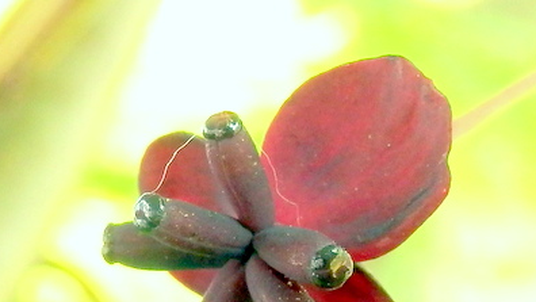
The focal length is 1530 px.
What's the depth of the akebia flower located at (x=298, y=226) in this frame in meters? Use a full sentence.
The akebia flower located at (x=298, y=226) appears at a camera distance of 0.103 m.

What's the distance to the thin spider silk thread located at (x=278, y=190) from the camera position in meters? Use a full sentence.
From the lens, the thin spider silk thread located at (x=278, y=190) is about 0.106 m away.

Tell me how far into the scene the point at (x=27, y=237) sits, measured from the camera. Report lengths in meters. Answer in a sentence.
The distance between the camera and the point at (x=27, y=237) comes out to 0.114 m.

How far does the thin spider silk thread located at (x=278, y=190) sit from the pistil tip located at (x=330, y=267) in meters? Use a full sentence.
The actual distance between the pistil tip located at (x=330, y=267) and the thin spider silk thread located at (x=278, y=190) is close to 0.015 m.

How long would a straight line from the point at (x=409, y=137) to the akebia flower located at (x=298, y=226) be in meters? Use a full sentence.
The straight-line distance between the point at (x=409, y=137) and the akebia flower located at (x=298, y=226) is 0.010 m.

What's the depth to the pistil tip located at (x=330, y=267) in meters? Use a full sentence.
Relative to the camera, the pistil tip located at (x=330, y=267) sits at a depth of 0.093 m.

What's the as-the-crow-flies distance from the point at (x=27, y=237) to the maroon petal located at (x=360, y=153) in meters? Use a full sentence.
The real-world distance between the point at (x=27, y=237) and the maroon petal located at (x=360, y=153) is approximately 0.028 m.

Say the depth of the maroon petal located at (x=360, y=153). Report lengths in meters. Use a full sentence.
The maroon petal located at (x=360, y=153) appears at a camera distance of 0.101 m.

